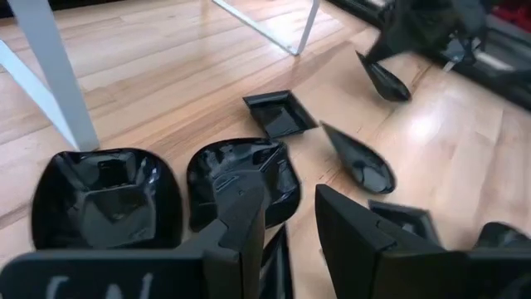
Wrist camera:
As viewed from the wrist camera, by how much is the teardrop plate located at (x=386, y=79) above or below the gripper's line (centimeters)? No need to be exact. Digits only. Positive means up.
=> 2
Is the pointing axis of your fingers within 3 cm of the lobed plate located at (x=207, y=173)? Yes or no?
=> no
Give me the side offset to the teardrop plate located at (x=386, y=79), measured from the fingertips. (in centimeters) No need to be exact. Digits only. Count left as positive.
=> -16
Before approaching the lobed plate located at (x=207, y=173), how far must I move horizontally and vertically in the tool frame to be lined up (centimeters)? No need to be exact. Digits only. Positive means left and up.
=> [6, -3]
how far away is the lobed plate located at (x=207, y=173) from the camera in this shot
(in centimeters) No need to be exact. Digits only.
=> 21
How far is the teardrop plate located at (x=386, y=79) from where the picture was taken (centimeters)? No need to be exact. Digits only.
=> 38
